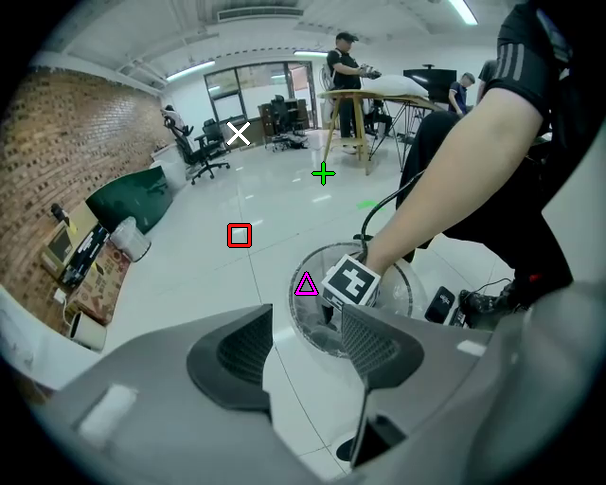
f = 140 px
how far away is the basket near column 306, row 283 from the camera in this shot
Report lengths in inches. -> The range from the camera to the basket near column 306, row 283 is 11.9 inches.
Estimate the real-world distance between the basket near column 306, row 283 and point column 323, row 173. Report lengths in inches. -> In the real scene, the basket near column 306, row 283 and point column 323, row 173 are separated by 51.0 inches, point to point.
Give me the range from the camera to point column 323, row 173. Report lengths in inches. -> Looking through the camera, point column 323, row 173 is about 53.1 inches away.
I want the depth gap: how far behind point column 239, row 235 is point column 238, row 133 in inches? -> The additional distance from the camera to point column 238, row 133, beyond point column 239, row 235, is 85.7 inches.
